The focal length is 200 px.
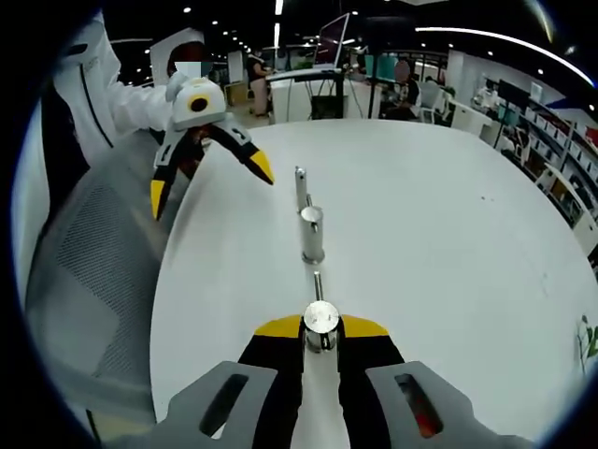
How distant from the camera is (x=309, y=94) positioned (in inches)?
65.70

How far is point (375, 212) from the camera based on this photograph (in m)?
0.267

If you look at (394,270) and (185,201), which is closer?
(394,270)

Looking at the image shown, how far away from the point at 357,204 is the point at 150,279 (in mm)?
325

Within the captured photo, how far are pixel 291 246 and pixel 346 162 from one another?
8.82 inches

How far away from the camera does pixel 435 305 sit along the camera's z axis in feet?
0.551

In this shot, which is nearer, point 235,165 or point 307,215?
point 307,215

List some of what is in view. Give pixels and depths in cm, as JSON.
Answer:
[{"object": "pin", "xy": [320, 319], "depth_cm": 10.4}]

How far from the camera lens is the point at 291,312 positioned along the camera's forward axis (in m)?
0.174

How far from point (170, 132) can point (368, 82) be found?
2.204 metres

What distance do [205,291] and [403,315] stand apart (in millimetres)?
208

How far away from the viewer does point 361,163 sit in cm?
36.7

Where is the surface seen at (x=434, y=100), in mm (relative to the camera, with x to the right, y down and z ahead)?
(1844, -1926, 2076)

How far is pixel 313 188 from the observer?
12.14 inches

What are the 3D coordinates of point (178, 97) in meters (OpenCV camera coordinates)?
(-0.158, -0.157, 0.157)

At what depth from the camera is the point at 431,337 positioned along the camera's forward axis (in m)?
0.145

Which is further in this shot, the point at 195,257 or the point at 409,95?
the point at 409,95

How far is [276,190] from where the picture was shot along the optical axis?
0.308 m
